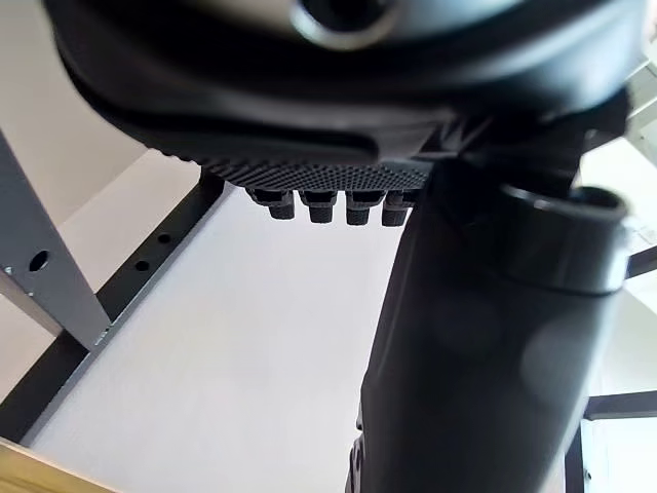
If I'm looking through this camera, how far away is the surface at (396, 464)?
2.4 inches
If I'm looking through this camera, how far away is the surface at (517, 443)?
1.9 inches
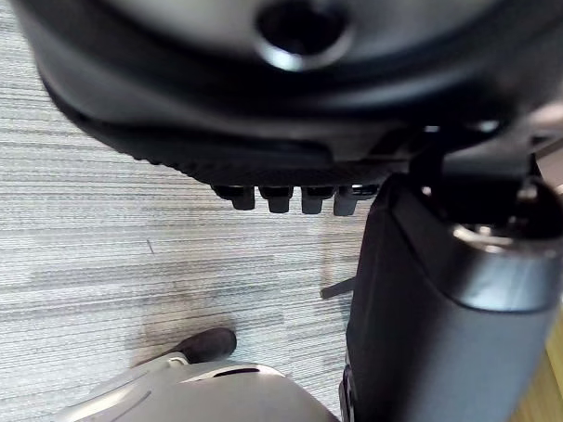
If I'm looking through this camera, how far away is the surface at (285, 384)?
3.3 inches
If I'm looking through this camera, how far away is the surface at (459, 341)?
1.5 inches
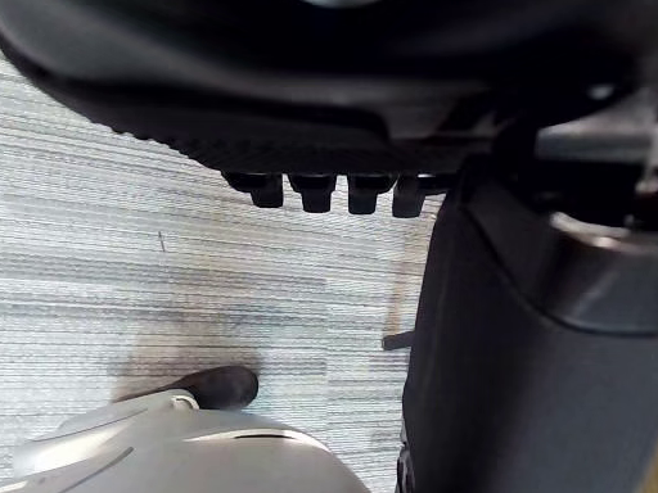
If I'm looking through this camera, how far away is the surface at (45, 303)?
19.5 inches
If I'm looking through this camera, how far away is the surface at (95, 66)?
2.0 inches
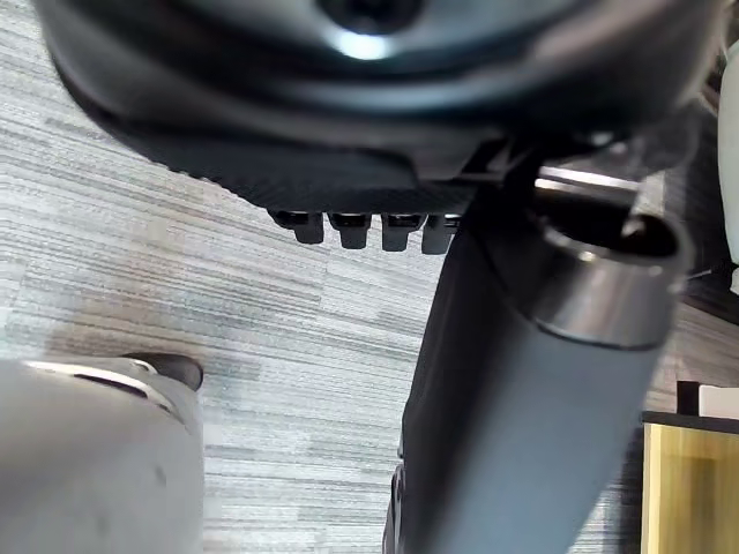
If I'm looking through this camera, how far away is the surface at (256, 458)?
19.3 inches
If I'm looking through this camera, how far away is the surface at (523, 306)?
1.5 inches
